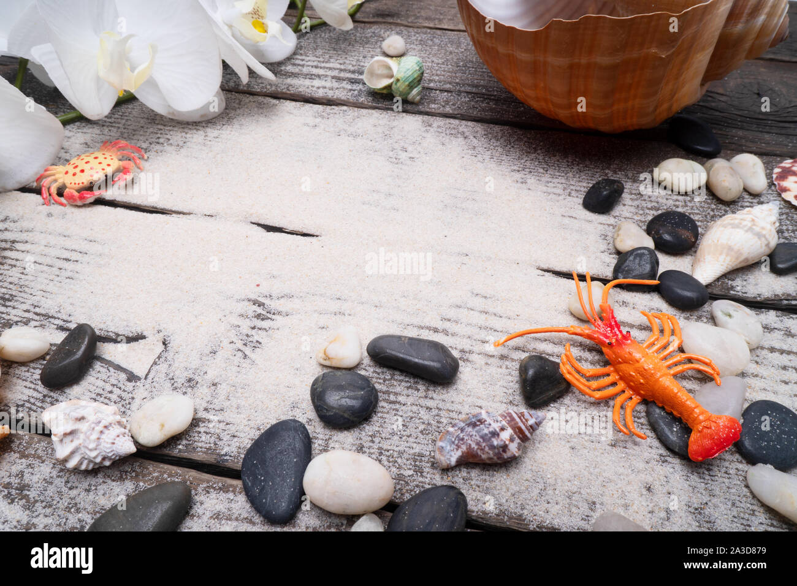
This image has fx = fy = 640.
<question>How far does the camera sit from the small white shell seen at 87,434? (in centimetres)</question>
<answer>Depth: 23.1 centimeters.</answer>
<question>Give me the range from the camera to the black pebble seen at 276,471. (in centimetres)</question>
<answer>Approximately 22.9 centimeters.</answer>
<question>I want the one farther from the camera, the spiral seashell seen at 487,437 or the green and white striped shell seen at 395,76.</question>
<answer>Probably the green and white striped shell.</answer>
